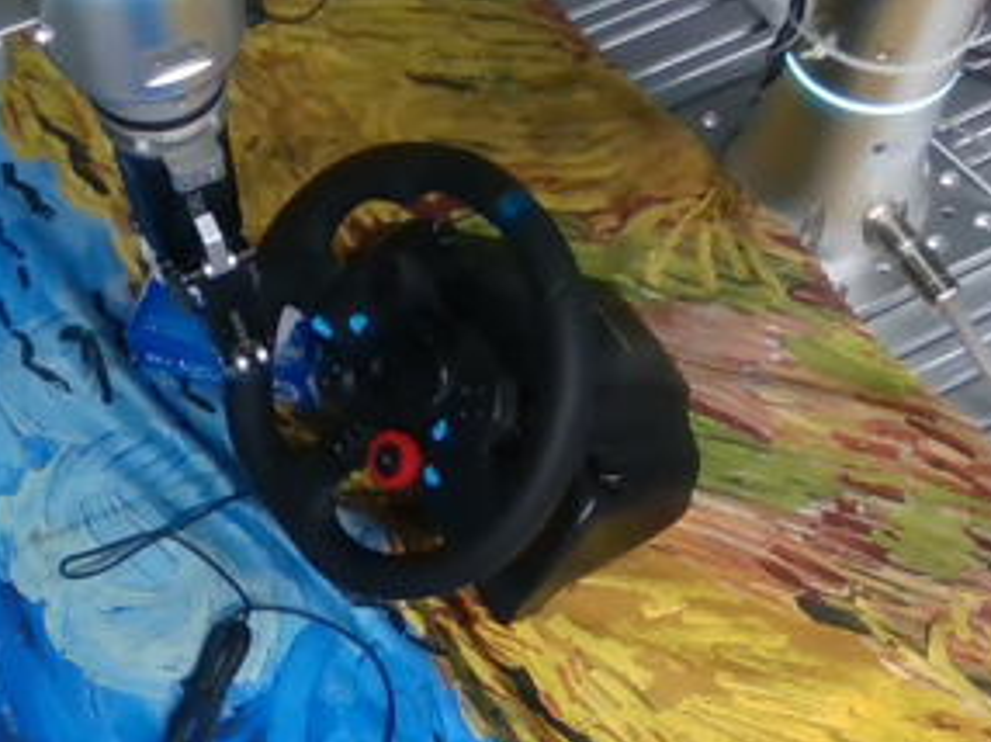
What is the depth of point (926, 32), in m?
1.01
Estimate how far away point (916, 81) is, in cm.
104.9
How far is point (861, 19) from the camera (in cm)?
101.1
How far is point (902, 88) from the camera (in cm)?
105.3
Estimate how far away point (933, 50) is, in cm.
102.5
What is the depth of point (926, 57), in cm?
103.0
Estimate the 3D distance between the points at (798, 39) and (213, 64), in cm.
48.8
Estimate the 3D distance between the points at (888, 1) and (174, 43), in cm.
49.3
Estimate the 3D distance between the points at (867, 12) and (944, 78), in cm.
9.2
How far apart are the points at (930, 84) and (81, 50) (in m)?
0.60
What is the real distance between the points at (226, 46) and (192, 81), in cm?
2.3
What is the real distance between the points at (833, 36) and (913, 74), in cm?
5.9
